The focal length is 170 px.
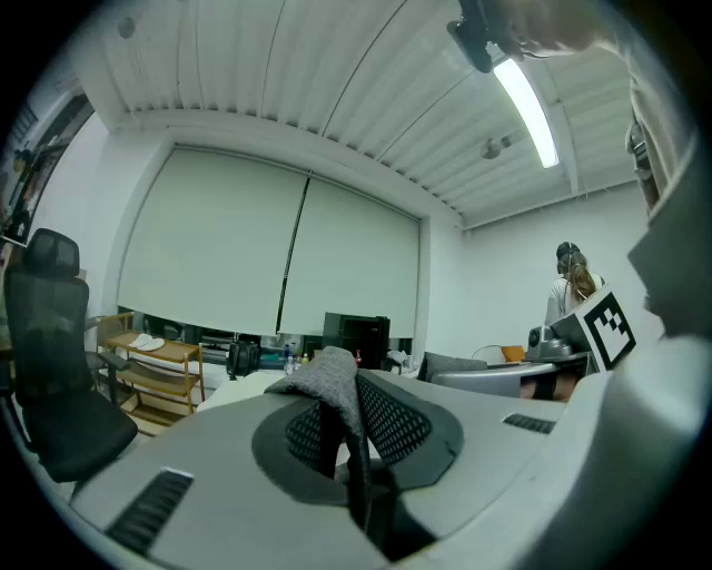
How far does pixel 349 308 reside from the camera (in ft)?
5.77

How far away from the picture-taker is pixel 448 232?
244.2cm

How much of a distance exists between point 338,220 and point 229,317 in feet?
4.74

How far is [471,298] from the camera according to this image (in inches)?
96.49

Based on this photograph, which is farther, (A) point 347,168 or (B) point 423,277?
(B) point 423,277

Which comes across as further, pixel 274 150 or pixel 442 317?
pixel 442 317

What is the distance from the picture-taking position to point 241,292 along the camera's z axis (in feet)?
4.28

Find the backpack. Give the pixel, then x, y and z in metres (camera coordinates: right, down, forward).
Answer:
[326, 376], at (-0.018, 0.055, 0.093)

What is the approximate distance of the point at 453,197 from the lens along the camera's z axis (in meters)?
2.18

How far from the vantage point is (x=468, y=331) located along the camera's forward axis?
2375 mm

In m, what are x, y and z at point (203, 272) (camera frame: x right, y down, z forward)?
(-1.324, -0.114, 1.154)

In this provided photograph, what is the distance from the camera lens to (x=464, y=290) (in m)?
2.50

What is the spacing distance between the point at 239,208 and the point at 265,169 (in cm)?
53.2

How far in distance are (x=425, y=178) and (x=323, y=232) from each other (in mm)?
1574

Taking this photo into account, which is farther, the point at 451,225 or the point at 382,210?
the point at 451,225

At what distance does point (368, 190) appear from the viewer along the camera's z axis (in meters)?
1.93

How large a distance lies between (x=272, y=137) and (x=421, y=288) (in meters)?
2.50

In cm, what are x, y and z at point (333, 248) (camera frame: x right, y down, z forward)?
(-24.1, -38.4, 172.6)
